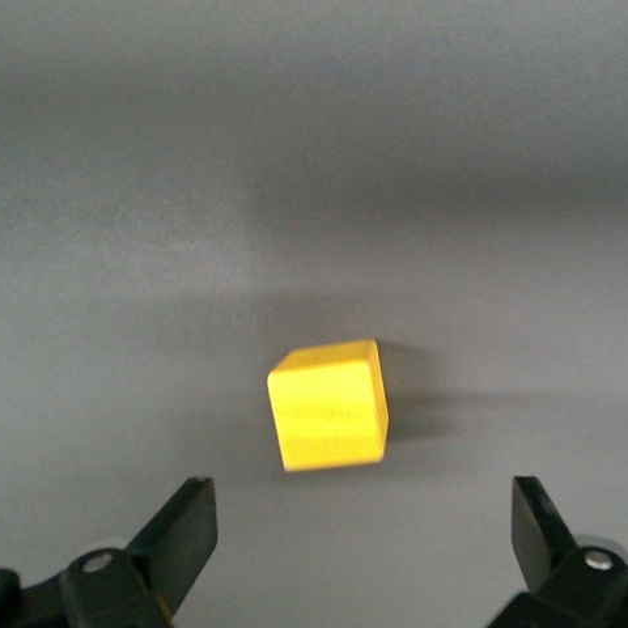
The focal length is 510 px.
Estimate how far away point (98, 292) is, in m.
0.287
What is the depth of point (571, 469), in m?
0.293
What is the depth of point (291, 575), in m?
0.311
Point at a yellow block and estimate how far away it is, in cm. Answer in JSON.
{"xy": [326, 389], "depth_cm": 23.6}
